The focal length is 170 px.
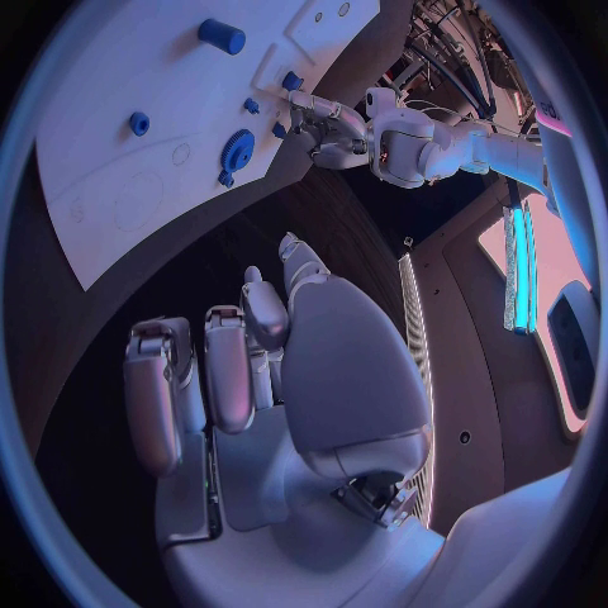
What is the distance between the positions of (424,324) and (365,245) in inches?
38.35

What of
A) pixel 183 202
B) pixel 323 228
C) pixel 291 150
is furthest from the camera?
pixel 323 228

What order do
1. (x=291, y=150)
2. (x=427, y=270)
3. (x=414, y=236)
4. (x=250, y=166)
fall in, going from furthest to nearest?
1. (x=414, y=236)
2. (x=427, y=270)
3. (x=291, y=150)
4. (x=250, y=166)

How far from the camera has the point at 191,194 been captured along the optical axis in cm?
20.1

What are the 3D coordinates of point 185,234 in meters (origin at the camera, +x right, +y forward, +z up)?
(-0.217, 0.273, 0.106)

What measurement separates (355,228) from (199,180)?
1.87m

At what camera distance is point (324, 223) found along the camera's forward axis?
136.9 centimetres

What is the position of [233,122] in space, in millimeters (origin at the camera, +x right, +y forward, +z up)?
(-86, 166, 192)

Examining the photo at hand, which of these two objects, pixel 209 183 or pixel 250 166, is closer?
pixel 209 183

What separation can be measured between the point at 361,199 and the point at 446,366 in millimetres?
2099

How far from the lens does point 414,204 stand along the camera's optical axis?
6.949ft

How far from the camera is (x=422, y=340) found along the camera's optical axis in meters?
1.43

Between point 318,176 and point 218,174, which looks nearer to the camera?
point 218,174

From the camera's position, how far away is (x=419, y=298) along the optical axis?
1762 millimetres

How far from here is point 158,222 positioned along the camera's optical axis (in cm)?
17.3

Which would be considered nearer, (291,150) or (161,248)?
(161,248)

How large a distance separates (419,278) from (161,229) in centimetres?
253.3

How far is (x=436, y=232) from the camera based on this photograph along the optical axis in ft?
7.03

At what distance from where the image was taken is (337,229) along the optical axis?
149.6 cm

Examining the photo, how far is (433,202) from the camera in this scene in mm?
2007

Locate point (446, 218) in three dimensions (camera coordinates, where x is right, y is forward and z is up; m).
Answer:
(2.420, 2.047, 1.126)

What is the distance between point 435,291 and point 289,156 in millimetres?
2008

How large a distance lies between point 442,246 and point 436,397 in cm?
179.4
